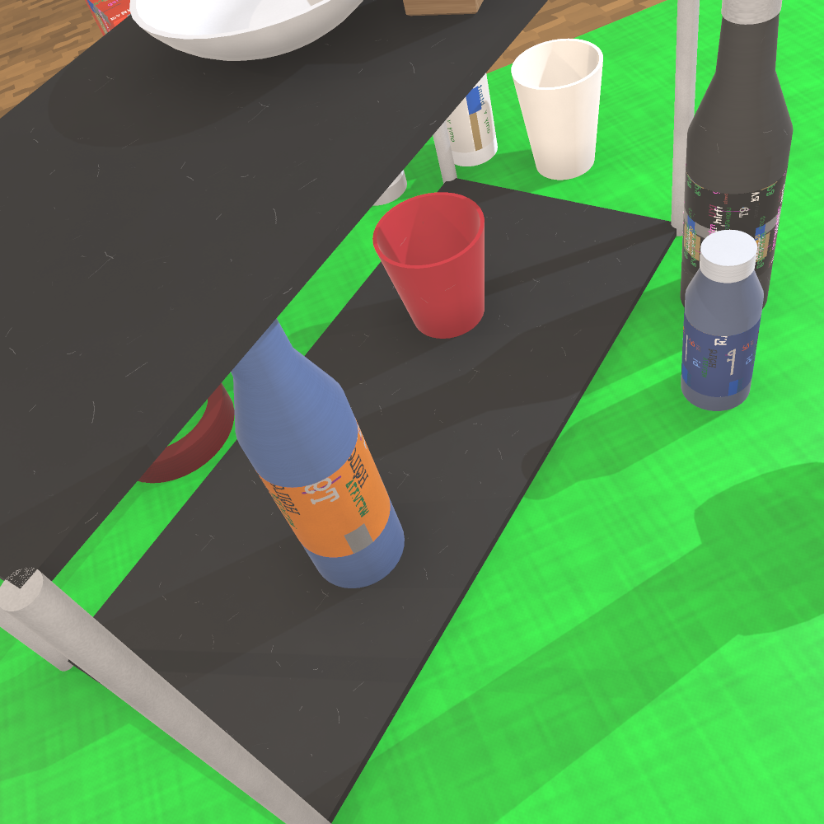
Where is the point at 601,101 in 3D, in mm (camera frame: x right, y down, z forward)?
(177, -290, 800)

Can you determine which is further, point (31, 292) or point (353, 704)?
point (353, 704)

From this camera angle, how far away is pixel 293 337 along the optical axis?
2.267ft

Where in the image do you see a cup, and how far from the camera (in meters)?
(433, 239), 0.645 meters

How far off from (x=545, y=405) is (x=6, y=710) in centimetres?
39.8

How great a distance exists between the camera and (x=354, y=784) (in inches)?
18.27

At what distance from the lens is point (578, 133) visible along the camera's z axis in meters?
0.702

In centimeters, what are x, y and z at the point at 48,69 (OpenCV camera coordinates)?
(-108.4, -102.0, 255.4)

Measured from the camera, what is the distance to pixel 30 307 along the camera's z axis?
30.9 centimetres

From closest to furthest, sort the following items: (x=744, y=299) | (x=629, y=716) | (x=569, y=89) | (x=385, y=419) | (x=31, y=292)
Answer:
1. (x=31, y=292)
2. (x=629, y=716)
3. (x=744, y=299)
4. (x=385, y=419)
5. (x=569, y=89)

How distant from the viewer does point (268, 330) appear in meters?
0.384

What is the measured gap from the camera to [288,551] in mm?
557

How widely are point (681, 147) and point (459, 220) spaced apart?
165 millimetres

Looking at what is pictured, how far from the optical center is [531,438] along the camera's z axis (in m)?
0.571

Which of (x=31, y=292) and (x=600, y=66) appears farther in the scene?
(x=600, y=66)

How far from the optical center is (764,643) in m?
0.465

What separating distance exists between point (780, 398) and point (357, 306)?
32.1 centimetres

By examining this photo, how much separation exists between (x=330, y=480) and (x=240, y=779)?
0.151 meters
